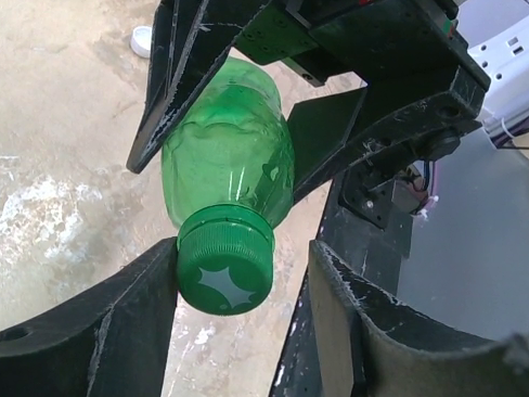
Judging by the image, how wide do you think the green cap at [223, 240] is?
2.8 cm
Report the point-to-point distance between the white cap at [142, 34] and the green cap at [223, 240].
36.7 cm
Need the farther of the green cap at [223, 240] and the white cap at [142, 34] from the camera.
the white cap
